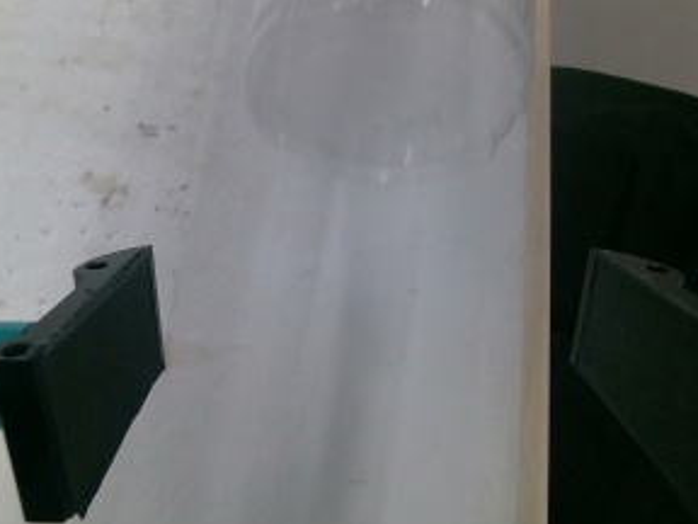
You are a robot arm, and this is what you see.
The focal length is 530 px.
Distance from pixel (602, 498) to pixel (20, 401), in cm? 33.4
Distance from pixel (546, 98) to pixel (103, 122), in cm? 19.5
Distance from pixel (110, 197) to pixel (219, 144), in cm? 5.0
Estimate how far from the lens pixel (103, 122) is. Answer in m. 0.219
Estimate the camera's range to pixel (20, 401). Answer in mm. 66
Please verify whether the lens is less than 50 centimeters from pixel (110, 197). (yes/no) Yes
